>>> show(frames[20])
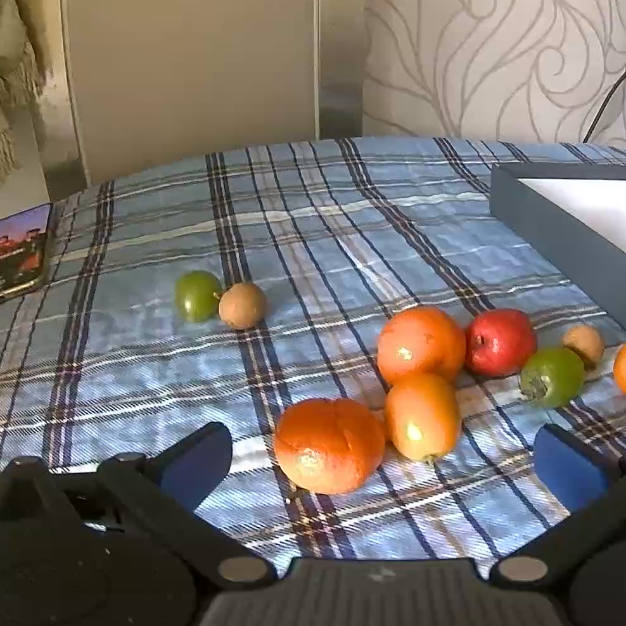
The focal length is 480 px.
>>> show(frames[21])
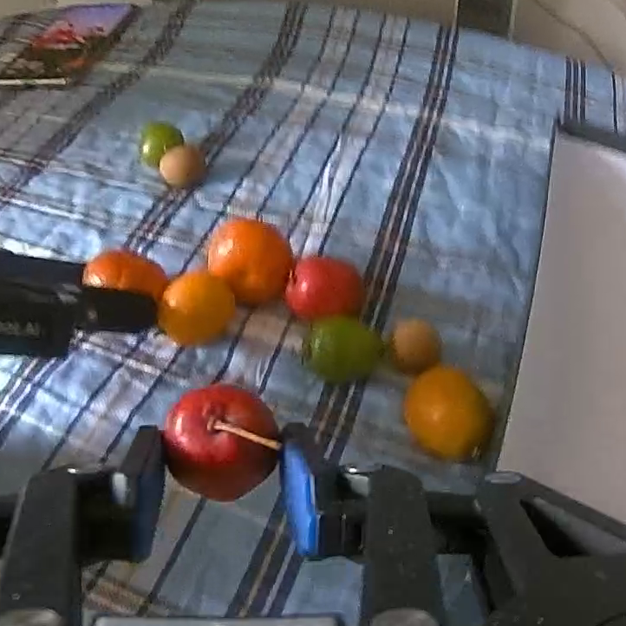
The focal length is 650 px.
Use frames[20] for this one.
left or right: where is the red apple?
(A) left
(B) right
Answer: (B)
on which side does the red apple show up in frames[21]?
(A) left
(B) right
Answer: (A)
